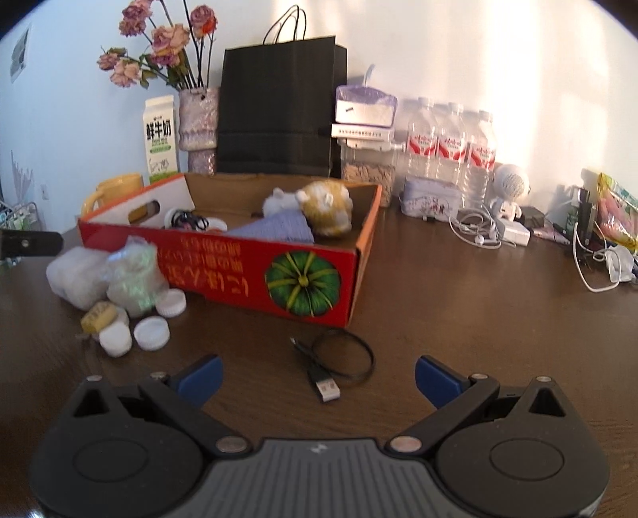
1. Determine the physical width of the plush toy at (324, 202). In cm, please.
6 centimeters
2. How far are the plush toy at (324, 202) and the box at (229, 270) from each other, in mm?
133 millimeters
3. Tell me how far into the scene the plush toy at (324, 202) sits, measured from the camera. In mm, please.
307 millimeters
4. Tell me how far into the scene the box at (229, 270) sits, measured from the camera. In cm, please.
23 centimeters
